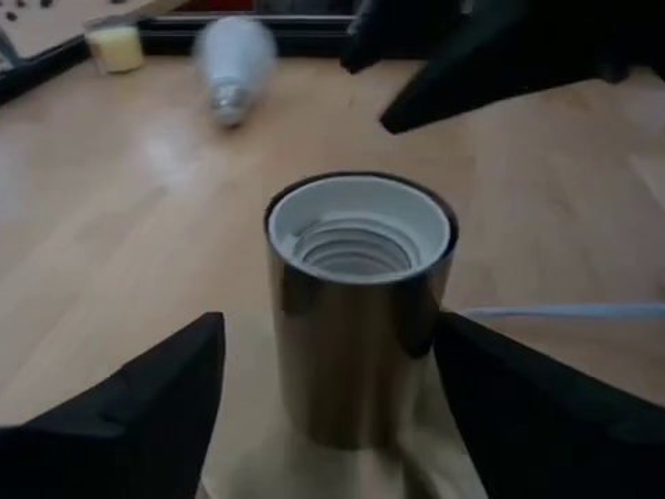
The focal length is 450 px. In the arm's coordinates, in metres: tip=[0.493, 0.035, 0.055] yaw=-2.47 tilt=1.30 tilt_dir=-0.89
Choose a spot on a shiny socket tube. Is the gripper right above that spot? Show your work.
Shiny socket tube: pixel (360, 319)
Spot straight below the gripper: (326, 400)
Error right in the picture ≈ 0.006 m
Error up in the picture ≈ -0.010 m, ignoring height (the point only appears above the landing spot because of the viewpoint)
Picture right, in the arm's axes = (cos(yaw), sin(yaw)) = (cos(-2.47), sin(-2.47)) = (-0.783, -0.622)
Picture up, in the arm's axes = (-sin(yaw), cos(yaw)) = (0.622, -0.783)
Move = error right × picture right + error up × picture up = 0.006 × (-0.783, -0.622) + (-0.010) × (0.622, -0.783) = (-0.011, 0.004) m
Target = tip + move = (0.493, 0.035) + (-0.011, 0.004) = (0.482, 0.039) m
Length of the move = √((-0.011)² + 0.004²) = 0.012 m
Lined up (within 0.02 m)? 0.012 < 0.02, so yes
